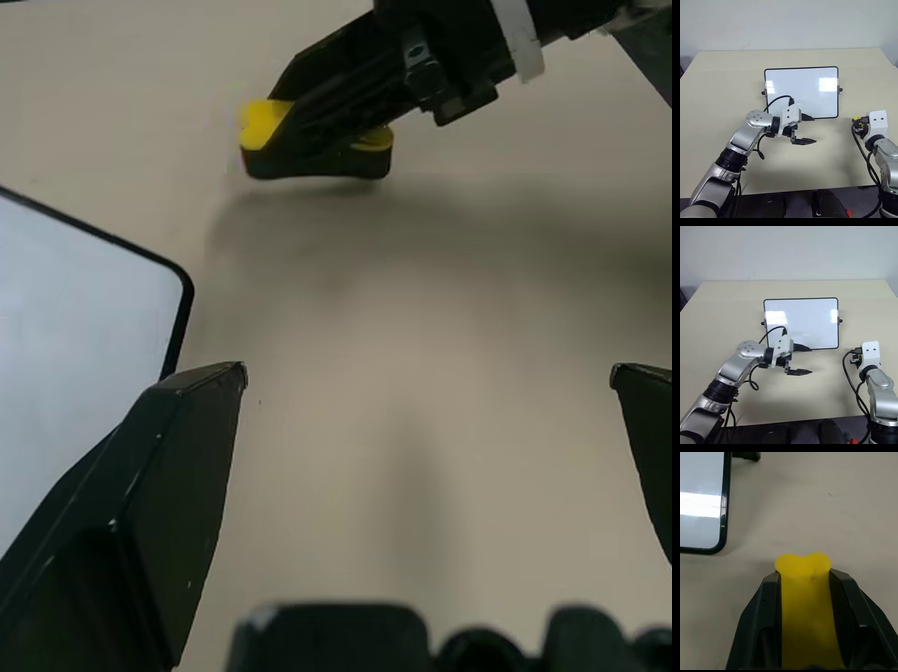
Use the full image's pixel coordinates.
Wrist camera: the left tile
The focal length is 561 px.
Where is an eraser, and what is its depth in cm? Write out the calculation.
Position in the image: (268, 123)
Endpoints: (241, 146), (272, 98)
Size in the image = √((272 - 241)² + (146 - 98)²) = 57 px
Real size ≈ 2.6 cm
Distance from the camera = focal length · real size / size in the image = 561 · 2.6 / 57 = 25.6 cm
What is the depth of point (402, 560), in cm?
16.6
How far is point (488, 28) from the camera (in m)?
0.190
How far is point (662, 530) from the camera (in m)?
0.086
